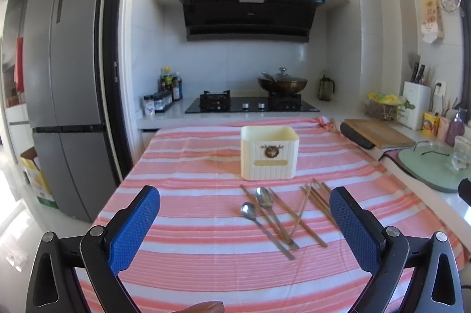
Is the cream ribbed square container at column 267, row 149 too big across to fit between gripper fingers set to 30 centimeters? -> nope
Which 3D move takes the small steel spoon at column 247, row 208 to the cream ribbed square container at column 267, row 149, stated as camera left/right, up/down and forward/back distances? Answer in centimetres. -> right 5.6 centimeters, up 12.6 centimeters and forward 10.7 centimeters
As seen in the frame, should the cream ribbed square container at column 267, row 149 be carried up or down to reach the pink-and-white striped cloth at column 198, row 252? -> down
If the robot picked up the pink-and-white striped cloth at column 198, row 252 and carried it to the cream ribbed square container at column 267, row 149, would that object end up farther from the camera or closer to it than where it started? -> farther
